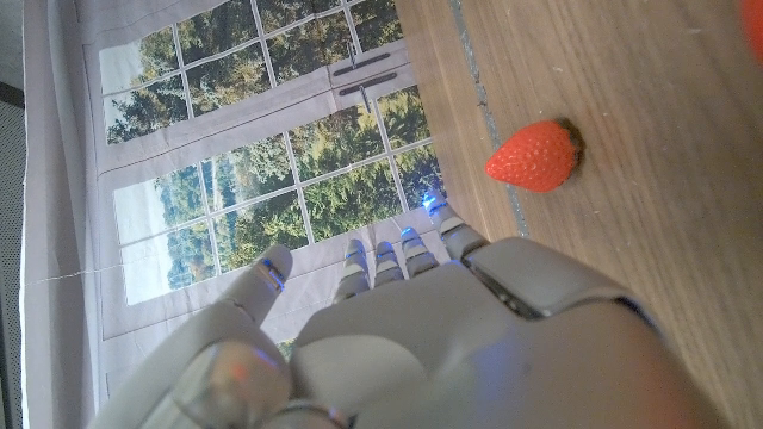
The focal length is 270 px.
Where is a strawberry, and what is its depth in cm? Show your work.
Pixel: (533, 155)
Opposite edges: (514, 134), (563, 182)
Size in the image = √((563 - 514)² + (182 - 134)²) = 69 px
Actual size ≈ 3.9 cm
Distance = focal length × actual size / size in the image = 270 × 3.9 / 69 = 15.3 cm
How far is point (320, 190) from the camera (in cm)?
54.0
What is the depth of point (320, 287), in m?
0.511
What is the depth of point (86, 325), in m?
0.530
